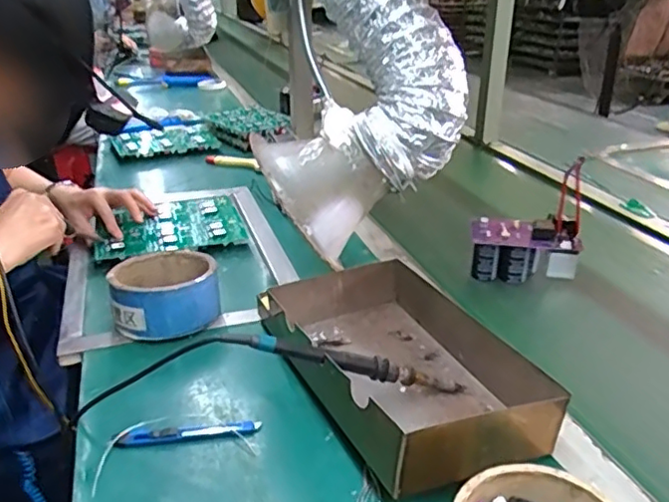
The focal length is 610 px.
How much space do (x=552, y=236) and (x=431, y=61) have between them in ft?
0.907

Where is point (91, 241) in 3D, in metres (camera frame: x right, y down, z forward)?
(-0.364, -0.014, 0.910)

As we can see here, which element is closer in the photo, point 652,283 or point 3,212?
point 3,212

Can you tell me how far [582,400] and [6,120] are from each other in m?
0.936

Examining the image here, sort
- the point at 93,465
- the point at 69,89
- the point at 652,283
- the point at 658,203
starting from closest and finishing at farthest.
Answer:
the point at 93,465 → the point at 652,283 → the point at 69,89 → the point at 658,203

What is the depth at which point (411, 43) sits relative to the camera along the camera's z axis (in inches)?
29.28

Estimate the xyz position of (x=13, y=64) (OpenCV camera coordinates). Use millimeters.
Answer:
(-454, -264, 859)

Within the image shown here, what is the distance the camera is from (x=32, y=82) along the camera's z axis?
925 mm

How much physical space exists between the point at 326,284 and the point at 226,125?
899mm

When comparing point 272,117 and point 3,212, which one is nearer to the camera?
point 3,212

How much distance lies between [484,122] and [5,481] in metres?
1.162

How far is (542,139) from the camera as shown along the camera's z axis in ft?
4.567

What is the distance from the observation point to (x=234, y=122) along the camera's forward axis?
1.475 m

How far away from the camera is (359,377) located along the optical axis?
56.7cm

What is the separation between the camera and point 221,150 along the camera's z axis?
140.0 centimetres

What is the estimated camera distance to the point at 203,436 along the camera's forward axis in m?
0.553

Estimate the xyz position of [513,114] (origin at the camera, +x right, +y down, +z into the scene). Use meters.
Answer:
(0.414, -0.317, 1.408)

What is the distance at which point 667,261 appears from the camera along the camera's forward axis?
2.781 feet

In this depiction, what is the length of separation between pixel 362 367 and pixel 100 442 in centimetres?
24.6

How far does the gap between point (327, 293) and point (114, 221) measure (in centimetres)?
41.7

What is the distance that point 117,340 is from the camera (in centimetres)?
70.1

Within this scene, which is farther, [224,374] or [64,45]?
[64,45]

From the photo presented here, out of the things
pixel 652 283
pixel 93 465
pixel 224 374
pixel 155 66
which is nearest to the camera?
pixel 93 465
